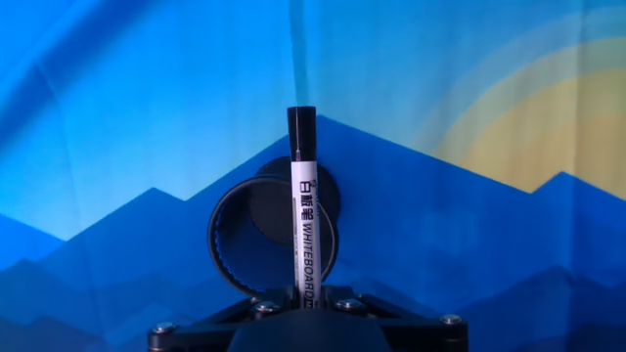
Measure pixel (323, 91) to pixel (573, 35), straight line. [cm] 19.8
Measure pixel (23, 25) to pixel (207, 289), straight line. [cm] 28.3
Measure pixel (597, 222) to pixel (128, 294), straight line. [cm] 42.1
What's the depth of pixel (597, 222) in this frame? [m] 0.369
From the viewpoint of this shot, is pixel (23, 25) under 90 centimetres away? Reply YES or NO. YES
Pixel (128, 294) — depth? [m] 0.421
